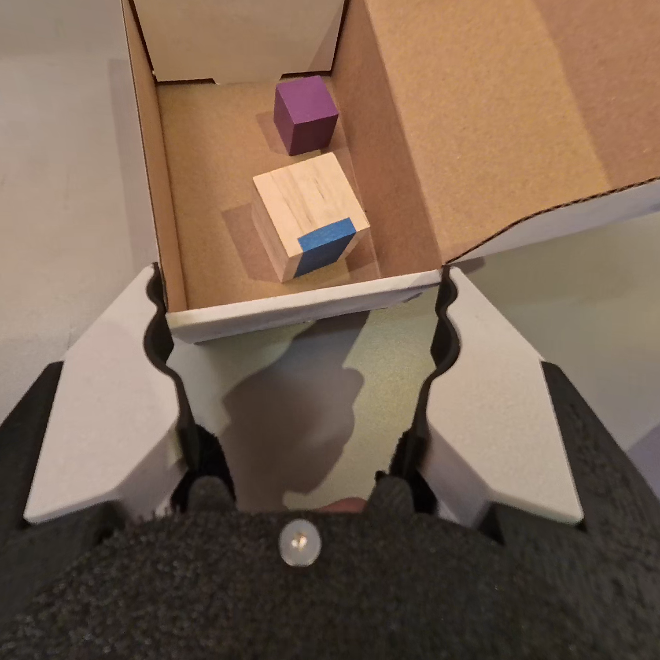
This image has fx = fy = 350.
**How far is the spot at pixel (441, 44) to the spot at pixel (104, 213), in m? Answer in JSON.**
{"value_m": 0.173}

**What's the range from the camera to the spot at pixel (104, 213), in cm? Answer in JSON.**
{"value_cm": 16.5}

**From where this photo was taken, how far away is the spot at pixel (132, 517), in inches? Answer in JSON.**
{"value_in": 2.5}

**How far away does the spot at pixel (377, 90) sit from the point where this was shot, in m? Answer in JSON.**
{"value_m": 0.156}

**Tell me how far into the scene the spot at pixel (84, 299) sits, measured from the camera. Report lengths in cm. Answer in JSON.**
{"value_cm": 15.8}

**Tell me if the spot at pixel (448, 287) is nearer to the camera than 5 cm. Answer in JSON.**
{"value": false}

